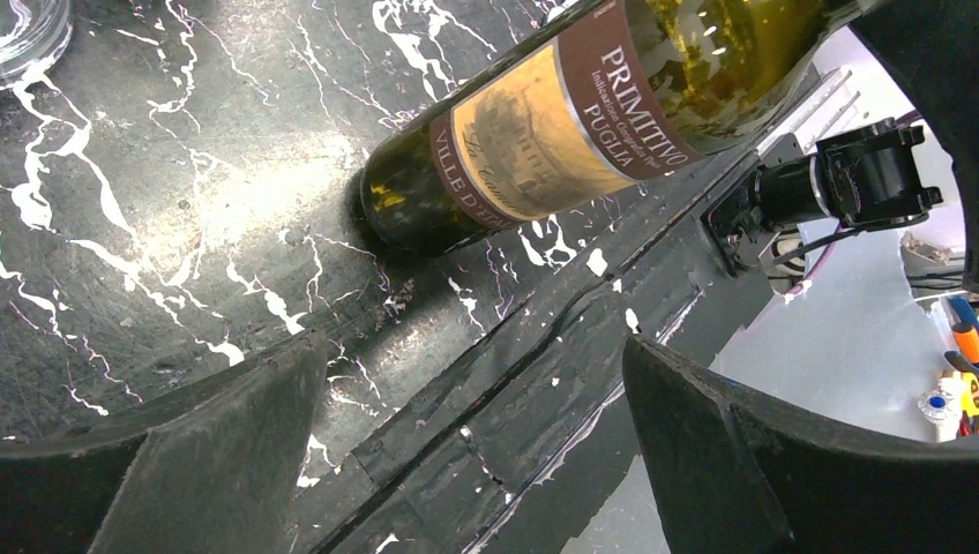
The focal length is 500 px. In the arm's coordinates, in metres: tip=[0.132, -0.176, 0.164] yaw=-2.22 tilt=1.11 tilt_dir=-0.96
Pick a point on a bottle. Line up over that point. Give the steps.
Bottle: at (647, 81)
Spot straight below the gripper: (334, 348)
Offset right in the picture ≈ 0.047 m
Offset up in the picture ≈ 0.083 m
Picture right, in the arm's axes = (cos(yaw), sin(yaw)) = (cos(-2.22), sin(-2.22)) = (-0.605, -0.797)
Picture up, in the arm's axes = (-sin(yaw), cos(yaw)) = (0.797, -0.605)
Move = offset right * picture right + offset up * picture up = 0.047 * (-0.605, -0.797) + 0.083 * (0.797, -0.605) = (0.038, -0.088) m
Target = tip + move = (0.132, -0.176) + (0.038, -0.088) = (0.170, -0.264) m
Distance to move = sqrt(0.038^2 + (-0.088)^2) = 0.096 m
Lined up before the move (within 0.02 m)? 0.096 >= 0.02, so no
